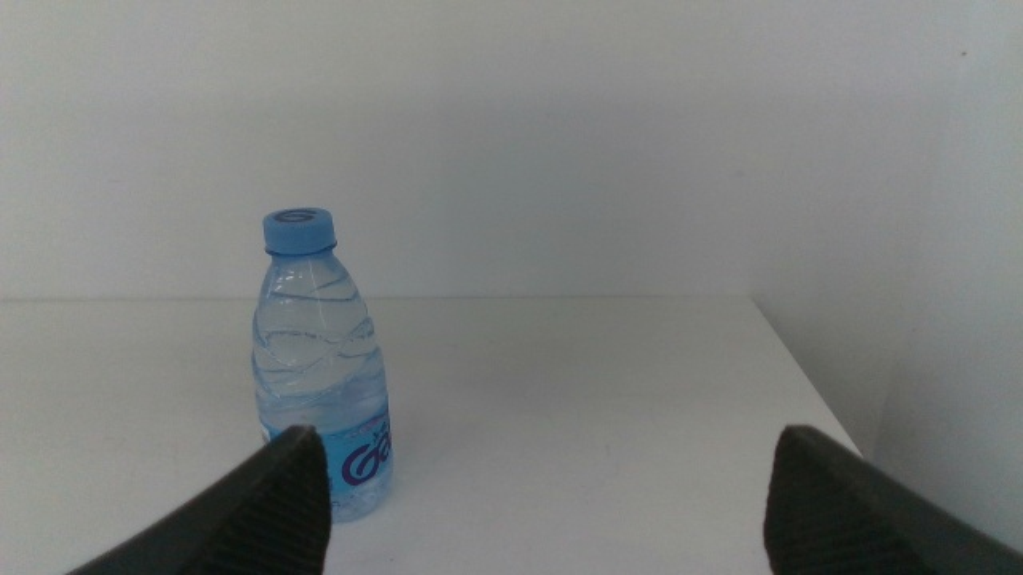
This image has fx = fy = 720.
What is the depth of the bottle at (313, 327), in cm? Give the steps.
Physical size ≈ 16.2 cm
Opposite edges: (299, 210), (336, 520)
Apparent size = √((336 − 299)² + (520 − 210)²) = 312 px
Distance = focal length × physical size / apparent size = 720 × 16.2 / 312 = 37.4 cm
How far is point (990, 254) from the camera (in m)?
0.53
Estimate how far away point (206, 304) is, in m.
0.65
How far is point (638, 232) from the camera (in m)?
0.63
